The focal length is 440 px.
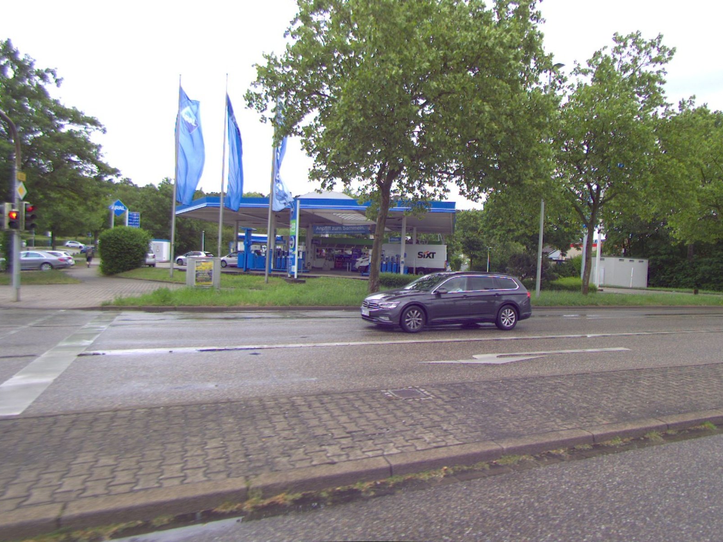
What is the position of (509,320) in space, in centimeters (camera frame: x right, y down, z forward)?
(391, 127, 1161)

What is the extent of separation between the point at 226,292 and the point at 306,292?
274 centimetres

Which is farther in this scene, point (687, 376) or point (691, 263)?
point (691, 263)

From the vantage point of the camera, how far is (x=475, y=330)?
33.2 ft

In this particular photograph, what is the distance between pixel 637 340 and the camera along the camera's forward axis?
9474 mm

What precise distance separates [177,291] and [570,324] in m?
12.1

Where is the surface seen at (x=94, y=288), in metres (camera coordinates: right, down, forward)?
(-9.86, 0.64, 16.74)

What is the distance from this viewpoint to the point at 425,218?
39.5 m

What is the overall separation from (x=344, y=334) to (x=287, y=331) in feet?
4.30

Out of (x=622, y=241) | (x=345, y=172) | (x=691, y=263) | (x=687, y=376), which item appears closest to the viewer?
(x=687, y=376)

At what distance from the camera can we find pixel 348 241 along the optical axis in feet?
171

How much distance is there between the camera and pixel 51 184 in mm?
23247

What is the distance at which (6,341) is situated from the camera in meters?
7.35

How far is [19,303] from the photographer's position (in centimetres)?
1312

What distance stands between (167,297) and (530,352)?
11.2m

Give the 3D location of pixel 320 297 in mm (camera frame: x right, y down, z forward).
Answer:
(-1435, 914, 15876)

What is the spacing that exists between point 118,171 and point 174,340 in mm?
18555

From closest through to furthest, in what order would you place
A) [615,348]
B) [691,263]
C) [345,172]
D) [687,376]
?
1. [687,376]
2. [615,348]
3. [345,172]
4. [691,263]

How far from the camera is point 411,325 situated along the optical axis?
10.5m

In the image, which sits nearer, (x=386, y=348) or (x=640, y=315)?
(x=386, y=348)

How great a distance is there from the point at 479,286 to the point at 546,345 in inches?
116

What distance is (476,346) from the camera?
8169 millimetres

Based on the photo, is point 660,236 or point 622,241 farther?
point 622,241
